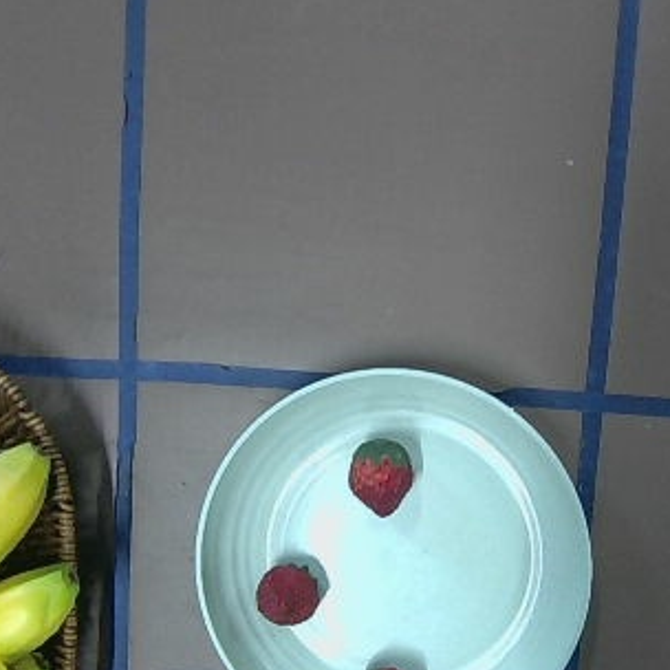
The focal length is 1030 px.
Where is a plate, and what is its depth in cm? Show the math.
Pixel: (459, 589)
Endpoints: (197, 564), (589, 564)
Span in the image = 589 − 197 = 392 px
Physical span ≈ 19.3 cm
Depth = focal length × physical span ÷ span in the image = 1030 × 19.3 ÷ 392 = 50.7 cm
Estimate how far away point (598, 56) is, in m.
0.49
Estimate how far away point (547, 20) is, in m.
0.49
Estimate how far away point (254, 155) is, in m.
0.50
